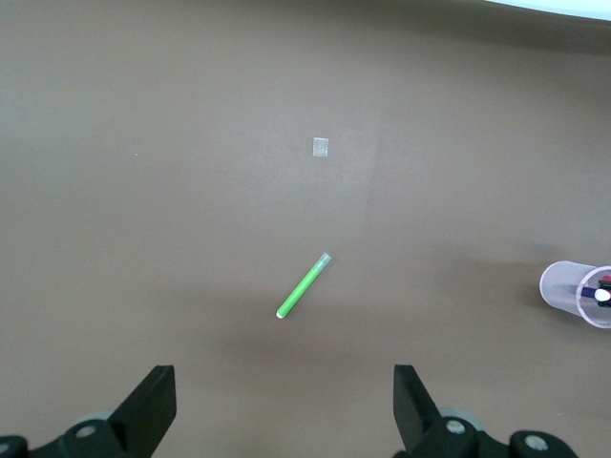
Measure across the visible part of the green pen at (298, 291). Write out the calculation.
Real size ≈ 13.2 cm
Edge pixels: (278, 317), (328, 254)
Size in the image = √((328 − 278)² + (317 − 254)²) = 80 px
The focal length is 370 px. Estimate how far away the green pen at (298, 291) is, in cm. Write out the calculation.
Distance from the camera = focal length × real size ÷ size in the image = 370 × 13.2 ÷ 80 = 61.0 cm
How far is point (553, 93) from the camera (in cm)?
59.9
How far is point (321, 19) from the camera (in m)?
0.59
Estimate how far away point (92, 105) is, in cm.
59.6
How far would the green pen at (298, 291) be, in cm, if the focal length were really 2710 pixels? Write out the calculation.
Distance from the camera = focal length × real size ÷ size in the image = 2710 × 13.2 ÷ 80 = 447.1 cm
